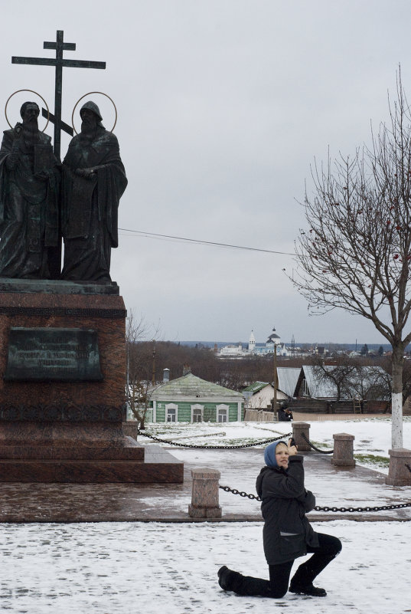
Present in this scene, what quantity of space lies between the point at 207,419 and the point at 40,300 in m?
33.5

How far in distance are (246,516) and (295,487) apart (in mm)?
3040

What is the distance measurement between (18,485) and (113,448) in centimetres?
135

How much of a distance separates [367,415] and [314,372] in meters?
13.8

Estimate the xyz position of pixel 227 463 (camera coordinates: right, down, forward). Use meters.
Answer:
(0.38, 2.70, 13.99)

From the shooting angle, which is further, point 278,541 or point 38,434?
point 38,434

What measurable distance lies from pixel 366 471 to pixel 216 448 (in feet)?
14.9

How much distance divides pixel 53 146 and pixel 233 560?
24.2ft

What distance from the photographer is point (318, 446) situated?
1908 cm

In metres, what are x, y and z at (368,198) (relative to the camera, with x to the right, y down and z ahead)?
(3.71, -2.47, 18.38)

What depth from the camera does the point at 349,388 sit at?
60625 mm

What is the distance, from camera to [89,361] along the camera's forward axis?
1077 cm

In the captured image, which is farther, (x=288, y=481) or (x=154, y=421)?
(x=154, y=421)

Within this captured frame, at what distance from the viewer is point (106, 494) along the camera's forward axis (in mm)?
9406

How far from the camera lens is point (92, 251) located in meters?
11.7

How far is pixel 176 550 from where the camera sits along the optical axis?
6871 mm

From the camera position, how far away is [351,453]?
554 inches

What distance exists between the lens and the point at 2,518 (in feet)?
25.5

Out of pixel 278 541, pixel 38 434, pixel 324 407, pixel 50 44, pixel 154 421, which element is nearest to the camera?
pixel 278 541

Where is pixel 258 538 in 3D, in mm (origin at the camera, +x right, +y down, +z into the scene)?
(489, 2138, 7473)

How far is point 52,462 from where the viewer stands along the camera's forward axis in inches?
397

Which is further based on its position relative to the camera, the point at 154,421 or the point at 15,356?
the point at 154,421

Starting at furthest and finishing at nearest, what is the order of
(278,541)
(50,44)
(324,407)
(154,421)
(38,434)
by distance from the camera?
(324,407), (154,421), (50,44), (38,434), (278,541)
